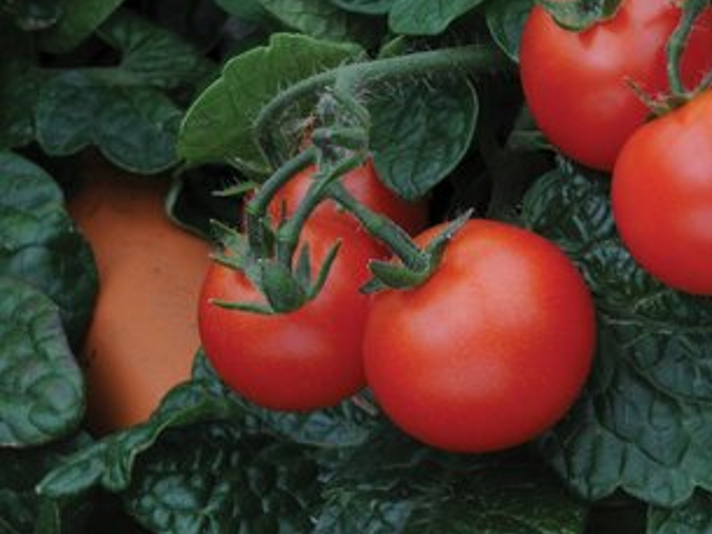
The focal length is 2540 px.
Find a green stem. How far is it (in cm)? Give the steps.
Position in the image: (386, 73)
Opposite edges: (260, 110), (498, 50)
Size in the image = sqrt((498 - 260)^2 + (110 - 50)^2) = 245 px
Real size ≈ 3.7 cm
Depth = focal length * real size / size in the image = 2540 * 3.7 / 245 = 38.4 cm
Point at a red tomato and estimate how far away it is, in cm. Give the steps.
Position in the image: (482, 341)
Opposite edges: (395, 423), (570, 262)
Size in the image = sqrt((570 - 395)^2 + (423 - 262)^2) = 238 px
Real size ≈ 3.2 cm
Depth = focal length * real size / size in the image = 2540 * 3.2 / 238 = 34.2 cm
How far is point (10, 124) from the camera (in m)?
0.446
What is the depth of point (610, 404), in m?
0.367
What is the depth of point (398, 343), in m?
0.344
